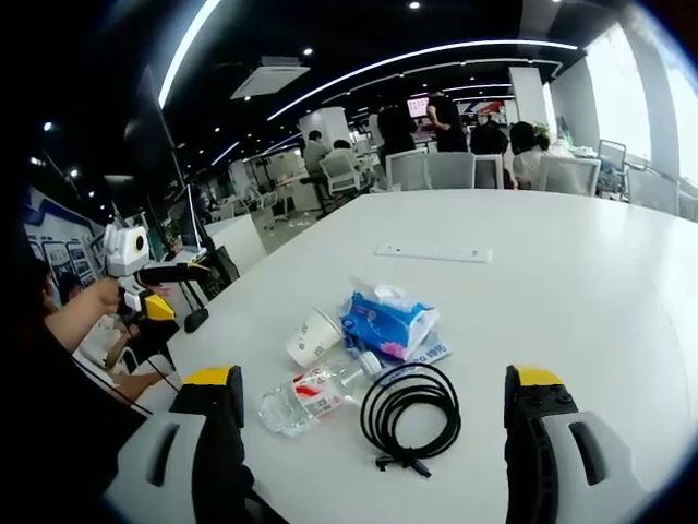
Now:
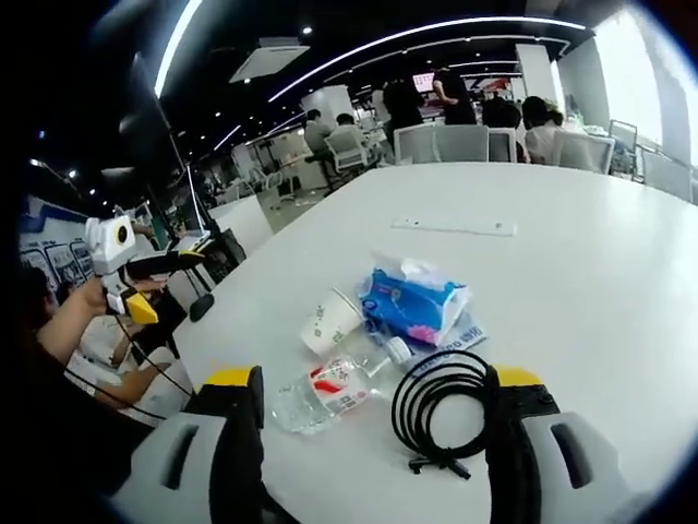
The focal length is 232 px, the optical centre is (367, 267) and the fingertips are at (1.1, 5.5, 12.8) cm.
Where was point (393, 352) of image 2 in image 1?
[366, 364]
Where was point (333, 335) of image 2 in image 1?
[315, 349]
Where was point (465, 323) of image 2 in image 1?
[431, 341]
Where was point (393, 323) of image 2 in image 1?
[367, 340]
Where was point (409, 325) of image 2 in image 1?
[381, 342]
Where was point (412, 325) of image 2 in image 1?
[384, 342]
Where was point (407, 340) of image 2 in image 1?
[379, 354]
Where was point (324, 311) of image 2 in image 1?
[308, 328]
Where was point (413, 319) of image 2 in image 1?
[386, 337]
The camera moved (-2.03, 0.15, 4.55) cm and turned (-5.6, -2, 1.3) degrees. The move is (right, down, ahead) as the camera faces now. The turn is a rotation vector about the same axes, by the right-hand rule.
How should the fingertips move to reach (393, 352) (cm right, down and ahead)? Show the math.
Match in image 1: (366, 364)
Lens distortion: too large to triangulate
Depth by eye ≈ 25.6 cm
Right of the camera ≈ 3.1 cm
Down from the camera ≈ 10.0 cm
From the fingertips = (right, down, depth) - fingertips = (3.1, 10.0, 25.6) - (1.1, 5.5, 12.8) = (2.0, 4.5, 12.8) cm
If I closed now, would that point be between the fingertips? no
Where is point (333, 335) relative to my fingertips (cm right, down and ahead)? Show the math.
Match in image 1: (315, 349)
Lens distortion: too large to triangulate
Depth by eye ≈ 30.0 cm
Right of the camera ≈ -4.6 cm
Down from the camera ≈ 9.2 cm
From the fingertips = (right, down, depth) - fingertips = (-4.6, 9.2, 30.0) - (1.1, 5.5, 12.8) = (-5.7, 3.7, 17.2) cm
If I closed now, would that point be between the fingertips? no
